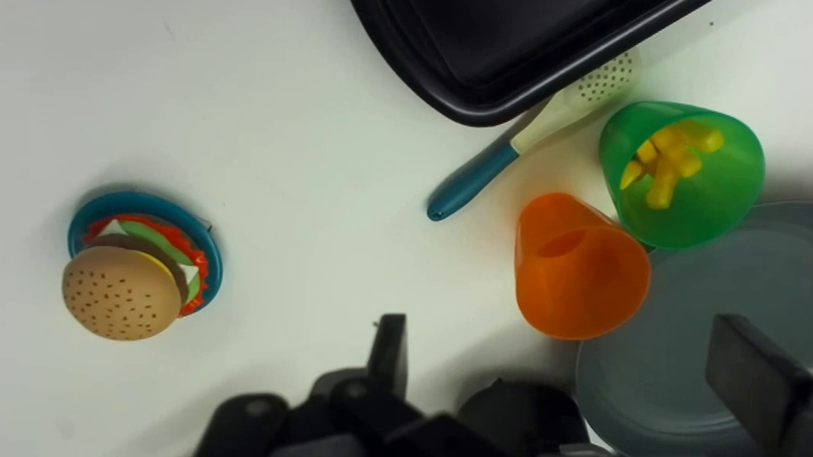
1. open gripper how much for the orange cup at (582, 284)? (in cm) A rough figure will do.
Around 8cm, I'd say.
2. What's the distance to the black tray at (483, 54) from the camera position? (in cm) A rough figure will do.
I'd estimate 33cm.
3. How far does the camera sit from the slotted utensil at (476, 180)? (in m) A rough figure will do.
Somewhere near 0.36m.
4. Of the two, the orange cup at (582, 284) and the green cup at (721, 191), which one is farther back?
I'd go with the orange cup.
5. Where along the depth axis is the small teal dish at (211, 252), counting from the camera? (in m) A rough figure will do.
Estimated at 0.38m.
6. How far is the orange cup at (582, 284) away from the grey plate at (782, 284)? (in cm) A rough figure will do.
Just about 17cm.
